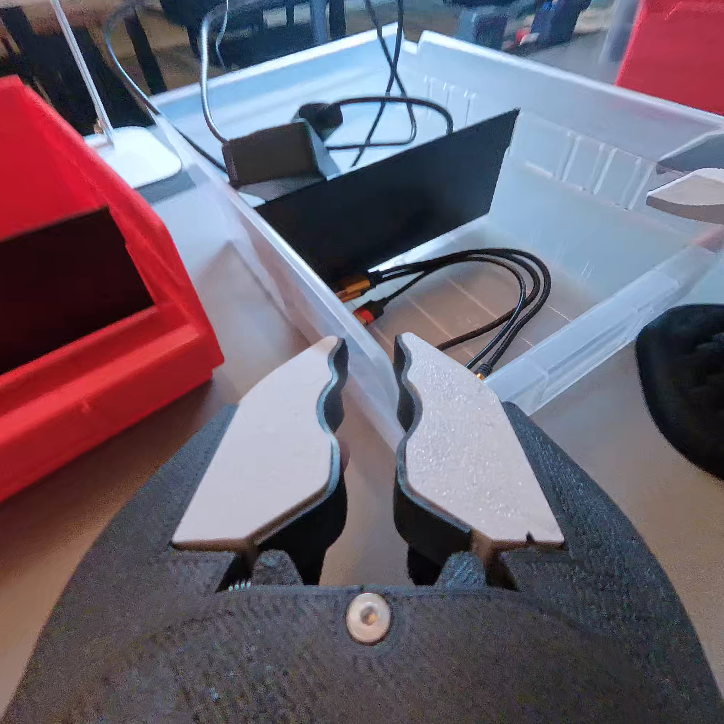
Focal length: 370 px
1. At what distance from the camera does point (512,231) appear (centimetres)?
29.7 centimetres.
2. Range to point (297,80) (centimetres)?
29.3 centimetres.
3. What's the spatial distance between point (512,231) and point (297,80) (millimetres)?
207 millimetres.
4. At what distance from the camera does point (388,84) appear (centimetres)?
30.8 centimetres.
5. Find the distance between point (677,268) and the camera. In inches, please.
6.9 inches.
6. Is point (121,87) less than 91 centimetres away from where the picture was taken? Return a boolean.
False
